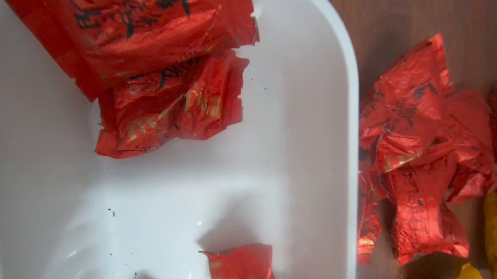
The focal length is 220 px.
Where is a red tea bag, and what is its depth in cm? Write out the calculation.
Location: (157, 19)
Opposite edges: (36, 37), (257, 34)
Apparent size = √((257 − 36)² + (37 − 34)²) = 221 px
True size ≈ 10.6 cm
Depth = focal length × true size / apparent size = 220 × 10.6 / 221 = 10.6 cm
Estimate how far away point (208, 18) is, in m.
0.106
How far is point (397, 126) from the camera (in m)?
0.152
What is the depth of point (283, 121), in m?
0.170
